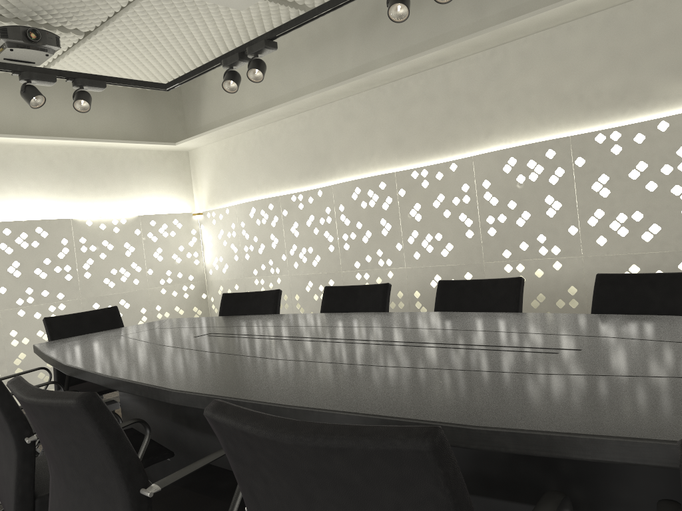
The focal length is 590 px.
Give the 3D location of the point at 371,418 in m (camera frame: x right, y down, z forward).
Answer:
(0.06, 0.30, 1.10)

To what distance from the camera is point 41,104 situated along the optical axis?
3196 millimetres

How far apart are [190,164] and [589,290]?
3963mm

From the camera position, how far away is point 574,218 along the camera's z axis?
3.19 metres

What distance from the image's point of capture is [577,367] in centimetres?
128

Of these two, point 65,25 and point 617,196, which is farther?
point 65,25

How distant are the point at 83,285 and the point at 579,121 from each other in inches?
152

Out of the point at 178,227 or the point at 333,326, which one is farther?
the point at 178,227

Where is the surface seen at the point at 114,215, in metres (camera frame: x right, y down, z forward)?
(-1.98, -0.35, 5.17)

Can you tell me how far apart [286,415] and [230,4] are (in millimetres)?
2210

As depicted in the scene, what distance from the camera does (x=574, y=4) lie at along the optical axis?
115 inches

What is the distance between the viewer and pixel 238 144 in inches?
205

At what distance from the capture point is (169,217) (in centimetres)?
537

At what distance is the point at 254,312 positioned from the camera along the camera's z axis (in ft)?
11.1

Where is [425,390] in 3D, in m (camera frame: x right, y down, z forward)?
(0.18, 0.28, 1.23)

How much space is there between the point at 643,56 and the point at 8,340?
4.51 meters

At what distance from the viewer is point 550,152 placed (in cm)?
331

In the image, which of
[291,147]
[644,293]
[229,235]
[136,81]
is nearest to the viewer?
[644,293]

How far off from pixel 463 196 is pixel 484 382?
8.28 feet

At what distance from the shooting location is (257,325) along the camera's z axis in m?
2.62

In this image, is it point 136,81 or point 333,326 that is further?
point 136,81

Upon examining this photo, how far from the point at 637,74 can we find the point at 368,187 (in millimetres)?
1791

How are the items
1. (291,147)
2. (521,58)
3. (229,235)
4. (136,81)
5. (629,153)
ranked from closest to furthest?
(629,153), (521,58), (136,81), (291,147), (229,235)
